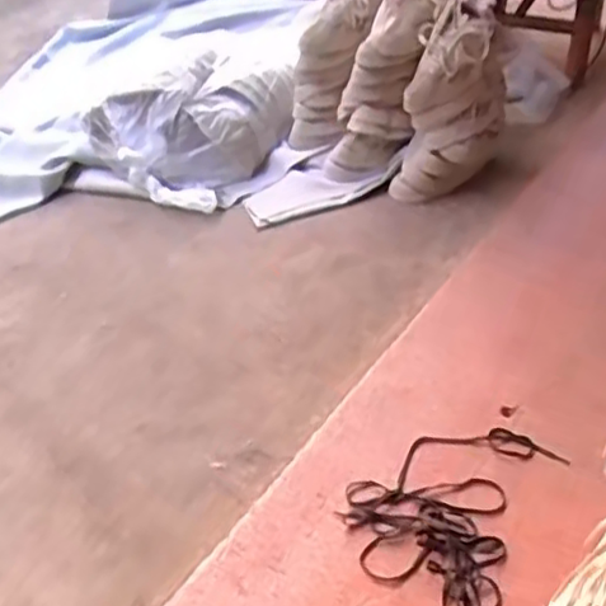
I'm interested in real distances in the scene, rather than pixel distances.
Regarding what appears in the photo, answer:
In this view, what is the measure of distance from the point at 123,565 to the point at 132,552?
0.021m

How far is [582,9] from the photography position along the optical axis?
6.597 ft

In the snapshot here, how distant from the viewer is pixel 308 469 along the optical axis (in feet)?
3.575

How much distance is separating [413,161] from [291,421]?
0.707 meters

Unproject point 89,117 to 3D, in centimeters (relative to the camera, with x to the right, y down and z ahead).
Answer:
(-47.8, -41.5, 180.8)

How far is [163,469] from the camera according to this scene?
3.748 ft

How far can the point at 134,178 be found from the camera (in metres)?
1.732

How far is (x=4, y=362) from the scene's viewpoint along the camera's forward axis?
4.518ft

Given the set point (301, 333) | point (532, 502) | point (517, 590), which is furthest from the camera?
point (301, 333)

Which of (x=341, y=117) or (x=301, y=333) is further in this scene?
(x=341, y=117)

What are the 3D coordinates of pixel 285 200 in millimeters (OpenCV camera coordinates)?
(-39, -228, 1765)

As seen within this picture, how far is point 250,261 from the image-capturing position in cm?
155.6

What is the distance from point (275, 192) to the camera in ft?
5.803

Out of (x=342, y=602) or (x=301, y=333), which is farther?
(x=301, y=333)

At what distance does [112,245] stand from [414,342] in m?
0.692

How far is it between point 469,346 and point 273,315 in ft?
1.119

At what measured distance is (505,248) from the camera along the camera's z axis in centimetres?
141.5

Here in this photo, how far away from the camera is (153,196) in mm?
1709

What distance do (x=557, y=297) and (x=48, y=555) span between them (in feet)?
2.925

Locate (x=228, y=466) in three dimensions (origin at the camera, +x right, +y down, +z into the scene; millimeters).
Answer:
(-108, 237, 1133)

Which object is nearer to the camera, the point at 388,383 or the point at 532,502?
the point at 532,502

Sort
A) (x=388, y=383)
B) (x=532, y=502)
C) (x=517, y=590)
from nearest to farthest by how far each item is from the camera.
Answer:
(x=517, y=590)
(x=532, y=502)
(x=388, y=383)

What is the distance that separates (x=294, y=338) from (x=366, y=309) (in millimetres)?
166
